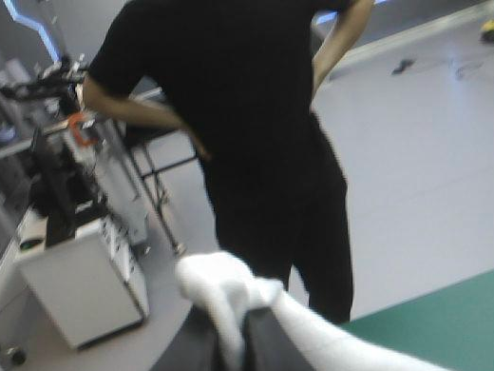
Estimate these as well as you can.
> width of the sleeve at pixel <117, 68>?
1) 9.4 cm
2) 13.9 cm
1
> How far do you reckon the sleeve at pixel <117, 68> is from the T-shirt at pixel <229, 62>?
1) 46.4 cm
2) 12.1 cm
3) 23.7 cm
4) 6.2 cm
3
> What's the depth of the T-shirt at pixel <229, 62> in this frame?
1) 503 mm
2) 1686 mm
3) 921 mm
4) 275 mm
3
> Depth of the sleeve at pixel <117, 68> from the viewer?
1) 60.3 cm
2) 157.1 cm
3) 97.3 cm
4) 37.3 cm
3
